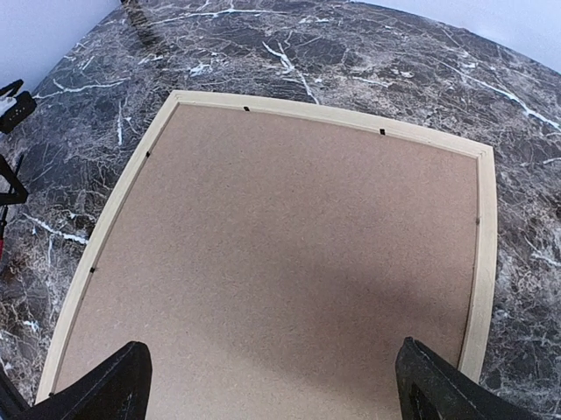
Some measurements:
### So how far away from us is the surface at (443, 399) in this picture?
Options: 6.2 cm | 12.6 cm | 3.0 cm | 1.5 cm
6.2 cm

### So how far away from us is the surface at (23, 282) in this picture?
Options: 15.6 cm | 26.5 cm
26.5 cm

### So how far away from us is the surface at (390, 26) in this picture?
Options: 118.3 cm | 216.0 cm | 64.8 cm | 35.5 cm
35.5 cm

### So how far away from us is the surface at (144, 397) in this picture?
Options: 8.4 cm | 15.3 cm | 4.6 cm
8.4 cm

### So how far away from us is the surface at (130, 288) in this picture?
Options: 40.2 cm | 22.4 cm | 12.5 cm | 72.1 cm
22.4 cm

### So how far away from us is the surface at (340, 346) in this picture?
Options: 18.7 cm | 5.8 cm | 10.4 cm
18.7 cm

